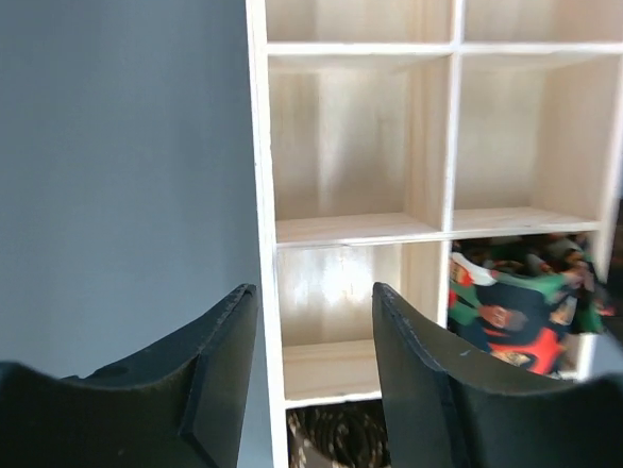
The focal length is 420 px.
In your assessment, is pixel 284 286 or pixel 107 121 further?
pixel 284 286

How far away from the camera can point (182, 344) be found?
0.298 ft

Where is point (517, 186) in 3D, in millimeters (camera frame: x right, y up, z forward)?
(116, 27, 234)

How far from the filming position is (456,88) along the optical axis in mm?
165

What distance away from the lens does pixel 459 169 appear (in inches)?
8.96

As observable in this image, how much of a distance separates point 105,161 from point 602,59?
234 millimetres

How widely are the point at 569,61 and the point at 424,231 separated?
10.4cm

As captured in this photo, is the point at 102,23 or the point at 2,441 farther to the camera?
the point at 102,23

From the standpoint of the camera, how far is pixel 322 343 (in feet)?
0.80

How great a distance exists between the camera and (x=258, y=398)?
248mm

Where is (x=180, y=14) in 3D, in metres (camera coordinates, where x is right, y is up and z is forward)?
(-0.061, 0.102, 0.193)

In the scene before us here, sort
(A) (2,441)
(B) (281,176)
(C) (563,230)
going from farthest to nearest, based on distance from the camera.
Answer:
(B) (281,176) > (C) (563,230) > (A) (2,441)

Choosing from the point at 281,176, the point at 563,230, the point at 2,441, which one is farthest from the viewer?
the point at 281,176

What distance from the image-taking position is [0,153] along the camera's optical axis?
7.81 inches

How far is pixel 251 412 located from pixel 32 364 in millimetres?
125

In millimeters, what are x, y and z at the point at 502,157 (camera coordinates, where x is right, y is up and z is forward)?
(105, 42, 229)

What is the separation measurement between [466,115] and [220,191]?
5.35 inches

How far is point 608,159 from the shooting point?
18.1cm

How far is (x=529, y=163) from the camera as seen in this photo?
0.23m

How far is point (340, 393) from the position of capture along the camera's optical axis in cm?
19.3

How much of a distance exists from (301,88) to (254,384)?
0.17 metres

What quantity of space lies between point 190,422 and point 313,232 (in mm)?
125
